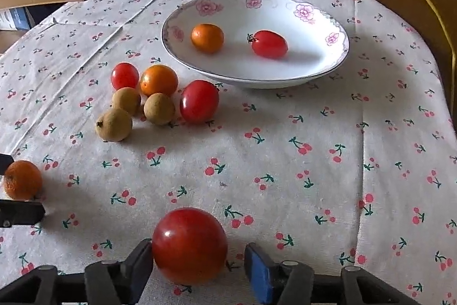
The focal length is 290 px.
I'm about to grab the large red tomato. How wide is it? Something like 3.5 cm.
depth from camera for the large red tomato I'd say 12.2 cm.
distance from the large red tomato located at x=189, y=244 to the white flowered plate located at x=254, y=81? Around 13.6 cm, point to point.
